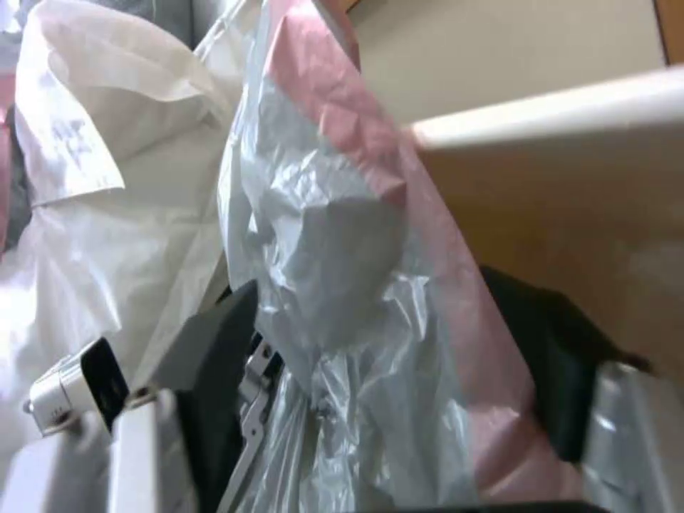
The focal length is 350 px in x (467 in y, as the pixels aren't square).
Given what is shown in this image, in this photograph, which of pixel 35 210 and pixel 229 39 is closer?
pixel 35 210

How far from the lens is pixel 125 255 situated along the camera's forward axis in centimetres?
39.6

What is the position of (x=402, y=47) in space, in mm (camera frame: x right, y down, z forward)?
(60, -162, 354)

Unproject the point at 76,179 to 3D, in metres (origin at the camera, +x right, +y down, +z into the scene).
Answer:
(-0.283, -0.063, 0.363)

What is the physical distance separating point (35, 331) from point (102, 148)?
17.2 cm

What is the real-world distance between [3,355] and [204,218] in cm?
22.5

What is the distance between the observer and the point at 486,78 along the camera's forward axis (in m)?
0.32

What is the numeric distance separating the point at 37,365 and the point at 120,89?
0.24 m

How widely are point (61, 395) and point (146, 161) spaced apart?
0.940ft

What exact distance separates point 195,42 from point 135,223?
340 millimetres

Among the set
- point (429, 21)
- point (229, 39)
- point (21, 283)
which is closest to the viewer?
point (429, 21)

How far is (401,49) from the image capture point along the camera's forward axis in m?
0.36

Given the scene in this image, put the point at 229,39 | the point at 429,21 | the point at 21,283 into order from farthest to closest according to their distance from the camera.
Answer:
the point at 229,39 → the point at 21,283 → the point at 429,21

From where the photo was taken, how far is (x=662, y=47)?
22.8cm

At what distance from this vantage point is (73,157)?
35.0 centimetres

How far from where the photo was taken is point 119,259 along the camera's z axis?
394 mm

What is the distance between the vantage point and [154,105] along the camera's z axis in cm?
36.6

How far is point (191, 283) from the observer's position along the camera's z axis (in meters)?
0.43

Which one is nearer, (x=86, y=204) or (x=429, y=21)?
(x=429, y=21)

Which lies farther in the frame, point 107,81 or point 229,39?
point 229,39

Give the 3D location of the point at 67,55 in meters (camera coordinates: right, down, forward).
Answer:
(-0.251, -0.139, 0.311)

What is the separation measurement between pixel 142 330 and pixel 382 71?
1.180ft

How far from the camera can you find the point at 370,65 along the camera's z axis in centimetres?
39.9
